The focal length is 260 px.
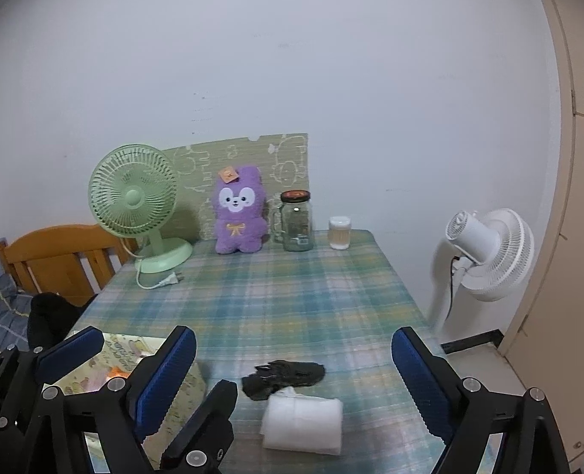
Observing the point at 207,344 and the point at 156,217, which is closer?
the point at 207,344

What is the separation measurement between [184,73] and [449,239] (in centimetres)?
85.5

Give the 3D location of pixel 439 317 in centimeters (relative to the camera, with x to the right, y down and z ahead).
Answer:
(62.2, 32.8, 94.6)

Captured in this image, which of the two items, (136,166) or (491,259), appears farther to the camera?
(491,259)

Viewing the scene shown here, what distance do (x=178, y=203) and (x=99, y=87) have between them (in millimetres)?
477

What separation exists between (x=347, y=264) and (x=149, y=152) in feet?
1.654

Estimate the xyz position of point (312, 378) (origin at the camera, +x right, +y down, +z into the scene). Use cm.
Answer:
(2.6, 17.5, 29.2)

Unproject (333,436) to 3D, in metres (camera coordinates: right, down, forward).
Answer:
(0.046, 0.215, 0.223)

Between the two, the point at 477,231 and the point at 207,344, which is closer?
the point at 207,344

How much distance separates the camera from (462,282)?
0.669 m

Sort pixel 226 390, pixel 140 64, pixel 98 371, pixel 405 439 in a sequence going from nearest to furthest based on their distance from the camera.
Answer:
1. pixel 226 390
2. pixel 405 439
3. pixel 98 371
4. pixel 140 64

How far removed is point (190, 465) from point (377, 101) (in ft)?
2.505

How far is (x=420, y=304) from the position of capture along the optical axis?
90.8cm

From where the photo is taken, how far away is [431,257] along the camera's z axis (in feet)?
2.701

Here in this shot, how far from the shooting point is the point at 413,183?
0.717 m

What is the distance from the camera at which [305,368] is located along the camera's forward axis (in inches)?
11.71

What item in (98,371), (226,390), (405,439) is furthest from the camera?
(98,371)

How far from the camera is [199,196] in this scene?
71.3 cm

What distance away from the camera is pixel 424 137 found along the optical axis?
659 mm

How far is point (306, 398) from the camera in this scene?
26.9 cm

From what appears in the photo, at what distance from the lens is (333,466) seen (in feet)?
0.655

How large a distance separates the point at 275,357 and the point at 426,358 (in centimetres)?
31.7

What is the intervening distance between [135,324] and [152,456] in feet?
1.101
